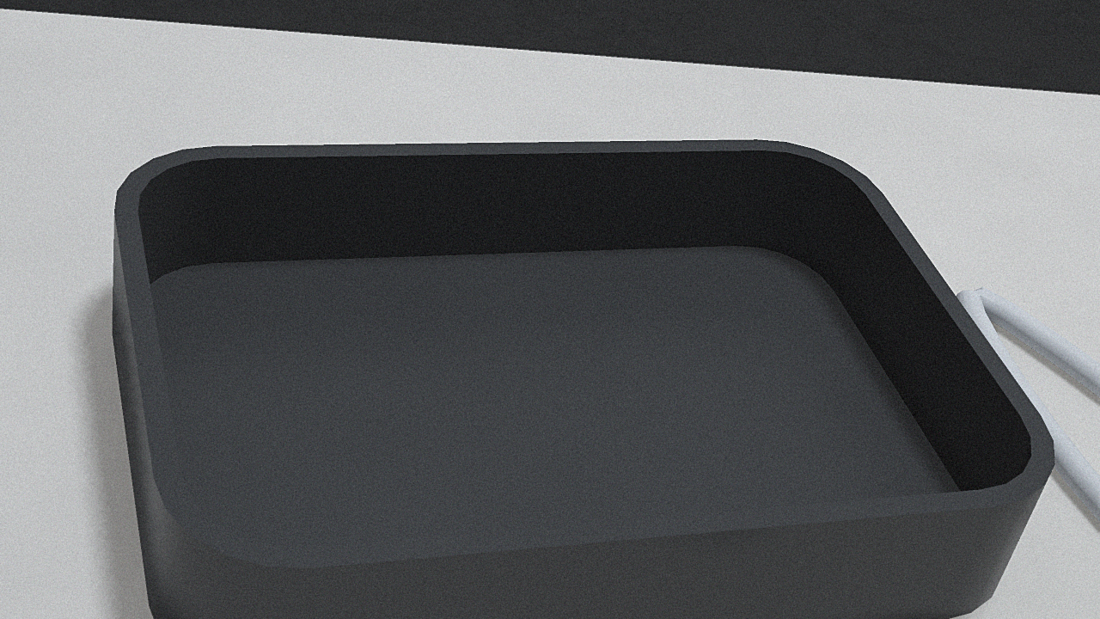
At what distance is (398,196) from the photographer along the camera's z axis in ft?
1.10

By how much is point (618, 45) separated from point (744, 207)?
179.3 cm

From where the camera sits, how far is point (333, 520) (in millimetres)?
286

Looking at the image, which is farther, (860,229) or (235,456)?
(860,229)

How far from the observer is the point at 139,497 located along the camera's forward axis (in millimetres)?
277

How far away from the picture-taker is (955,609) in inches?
11.64

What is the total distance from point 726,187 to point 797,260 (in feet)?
0.08

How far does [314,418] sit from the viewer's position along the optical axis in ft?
1.00

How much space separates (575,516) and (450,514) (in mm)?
22

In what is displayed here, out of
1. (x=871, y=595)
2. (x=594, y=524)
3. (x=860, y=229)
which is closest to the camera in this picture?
(x=594, y=524)

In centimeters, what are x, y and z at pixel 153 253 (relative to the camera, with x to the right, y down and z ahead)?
(-7.4, -1.0, 32.2)

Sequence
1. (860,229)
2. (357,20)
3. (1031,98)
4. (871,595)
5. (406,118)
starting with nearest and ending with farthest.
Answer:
(871,595) < (860,229) < (406,118) < (1031,98) < (357,20)

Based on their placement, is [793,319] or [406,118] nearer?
[793,319]

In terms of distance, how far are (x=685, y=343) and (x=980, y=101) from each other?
0.15m

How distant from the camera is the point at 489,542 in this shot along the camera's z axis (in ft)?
0.83

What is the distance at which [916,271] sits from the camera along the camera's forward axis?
0.33 metres

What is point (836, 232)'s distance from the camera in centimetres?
35.9

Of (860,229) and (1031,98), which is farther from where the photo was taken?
(1031,98)

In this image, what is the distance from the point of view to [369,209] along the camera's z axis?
1.105ft

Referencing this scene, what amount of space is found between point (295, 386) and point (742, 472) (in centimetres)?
8.2

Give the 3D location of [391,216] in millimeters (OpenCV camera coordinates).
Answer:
(-31, -18, 339)

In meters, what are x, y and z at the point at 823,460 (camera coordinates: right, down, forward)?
(0.050, 0.028, 0.319)

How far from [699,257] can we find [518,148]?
49mm
